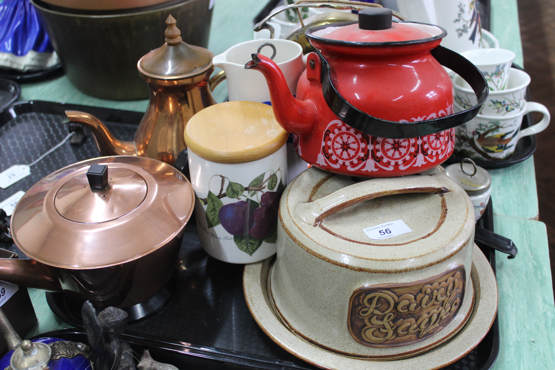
what is distance between the copper coffee pot at (166,100) and the red kettle lid at (376,30)
[a] 1.7 in
[b] 10.5 in
[c] 5.7 in
[d] 3.1 in
b

what is distance of the red kettle lid at (376,30) to the camera
[a] 10.0 in
[b] 21.4 in
b

Find the depth of the copper coffee pot at (166,100).
[a] 39.4 in
[b] 26.4 in
b

Which of the point at (356,142) and the point at (138,93) is at the front, depth-wise?
[a] the point at (138,93)
[b] the point at (356,142)
b

Tell me if the point at (121,249) is nearer to the camera than 39 in.
[a] No
[b] Yes
b

camera to the point at (337,284) distance pls
[a] 19.9 in
[b] 35.5 in
[c] 11.2 in
[d] 6.3 in
a

Say how far the point at (356,142) is from the point at (337,284).
[a] 10.4 in
[b] 19.4 in
[c] 3.0 in
[d] 5.6 in
d

